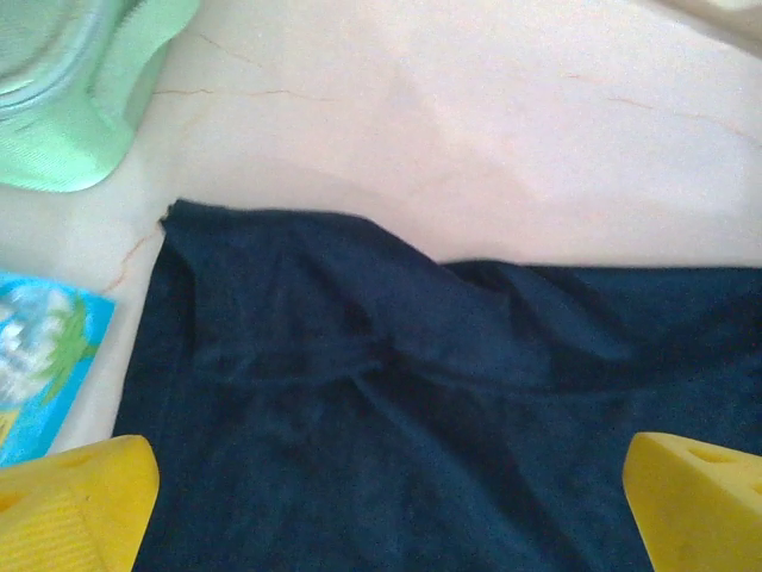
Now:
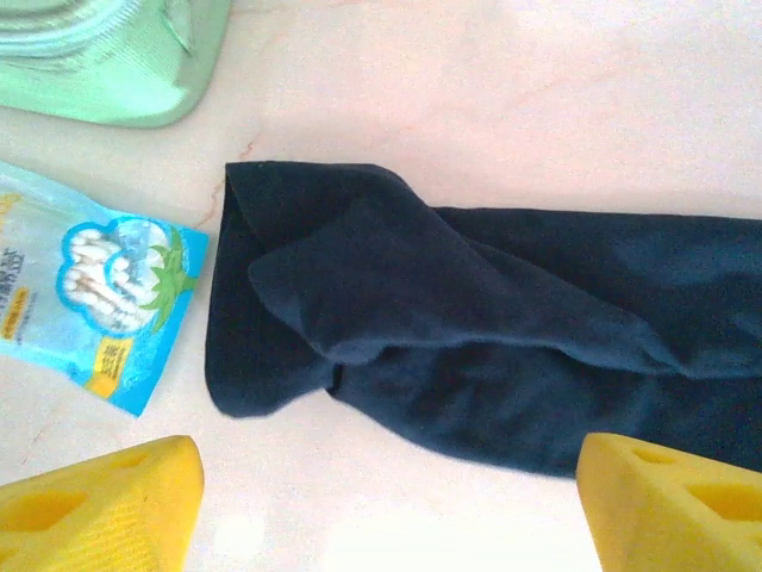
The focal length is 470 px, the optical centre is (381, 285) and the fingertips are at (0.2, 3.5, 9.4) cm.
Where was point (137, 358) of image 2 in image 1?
[22, 430]
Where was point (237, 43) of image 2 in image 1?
[159, 118]
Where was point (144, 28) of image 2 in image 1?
[67, 103]
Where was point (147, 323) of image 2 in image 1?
[37, 393]
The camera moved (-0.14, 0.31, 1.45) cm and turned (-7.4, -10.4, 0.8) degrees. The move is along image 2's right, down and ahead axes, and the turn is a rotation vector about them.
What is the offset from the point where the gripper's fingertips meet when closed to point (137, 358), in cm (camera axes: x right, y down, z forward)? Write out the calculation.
Match in image 1: (22, 430)
Lens distortion: too large to triangulate
Estimated depth ≈ 22.4 cm
Right of the camera ≈ -11.8 cm
Down from the camera ≈ 3.5 cm
Offset = (right, down, depth) - fingertips = (-11.8, 3.5, 22.4) - (0.2, 3.5, 9.4) = (-12.0, 0.0, 13.0) cm
Between the fingers? no
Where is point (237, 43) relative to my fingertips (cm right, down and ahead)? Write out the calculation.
Match in image 1: (159, 118)
Lens distortion: small
Without the rotation = (159, 118) rotated by (7.4, 10.4, -0.8) degrees = (245, 63)
Disparity in y = 63 - 43 = 20 px
Pixels from centre = 63 - 285 = -222 px
Depth = (focal length * move down - pixels from centre * move ahead) / disparity = (470 * 0.31 - (-222) * 1.45) / 20 = (145.7 - (-321.9)) / 20 = 467.6 / 20 = 23.4 cm
Right of the camera ≈ -7.3 cm
Down from the camera ≈ -12.2 cm
Offset = (right, down, depth) - fingertips = (-7.3, -12.2, 23.4) - (0.2, 3.5, 9.4) = (-7.5, -15.7, 14.0) cm
Between the fingers? no
